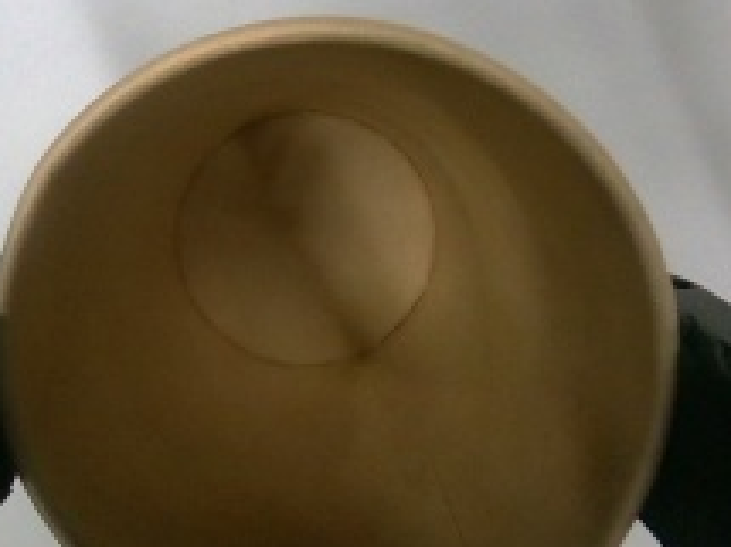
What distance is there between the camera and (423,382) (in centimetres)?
13.5

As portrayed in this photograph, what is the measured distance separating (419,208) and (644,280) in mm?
75

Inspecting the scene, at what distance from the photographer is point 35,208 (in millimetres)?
67

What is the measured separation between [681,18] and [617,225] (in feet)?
0.335

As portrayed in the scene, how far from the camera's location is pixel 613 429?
0.284 ft

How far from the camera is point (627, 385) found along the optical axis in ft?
0.280

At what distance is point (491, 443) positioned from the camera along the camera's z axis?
0.338ft

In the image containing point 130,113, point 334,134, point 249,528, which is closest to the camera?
point 130,113

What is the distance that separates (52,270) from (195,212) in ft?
0.233

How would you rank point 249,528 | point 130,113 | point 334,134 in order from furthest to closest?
point 334,134
point 249,528
point 130,113

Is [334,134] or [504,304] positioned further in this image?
[334,134]

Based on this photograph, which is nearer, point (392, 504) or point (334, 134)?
point (392, 504)

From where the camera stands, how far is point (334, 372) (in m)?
0.159

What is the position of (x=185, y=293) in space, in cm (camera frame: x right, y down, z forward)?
(-3.8, 0.4, 15.2)

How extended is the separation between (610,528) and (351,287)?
83 millimetres

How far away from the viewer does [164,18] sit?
0.484 feet

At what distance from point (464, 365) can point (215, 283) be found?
58 mm

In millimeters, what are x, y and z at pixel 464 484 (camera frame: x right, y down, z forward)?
(12, 28, 102)

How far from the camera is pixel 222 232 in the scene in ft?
0.497

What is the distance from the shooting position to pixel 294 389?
0.151m

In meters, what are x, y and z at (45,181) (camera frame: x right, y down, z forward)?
(-0.030, -0.009, 0.065)

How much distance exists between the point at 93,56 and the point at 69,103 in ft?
0.037

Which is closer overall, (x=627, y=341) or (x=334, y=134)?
(x=627, y=341)
